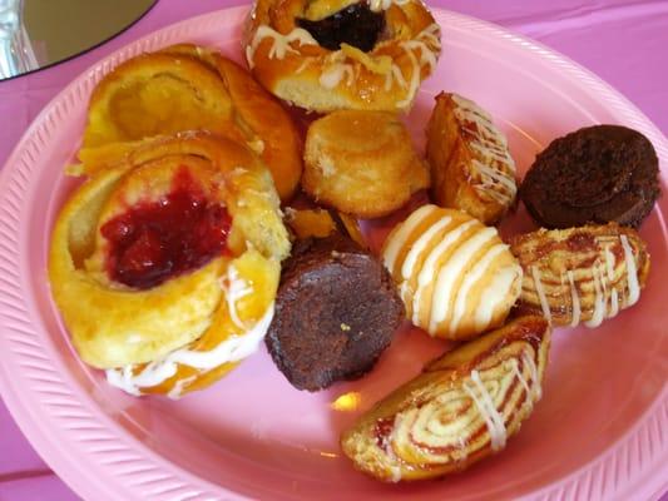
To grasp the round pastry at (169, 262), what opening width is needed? 7.8 centimeters
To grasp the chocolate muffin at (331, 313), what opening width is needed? 4.6 centimeters
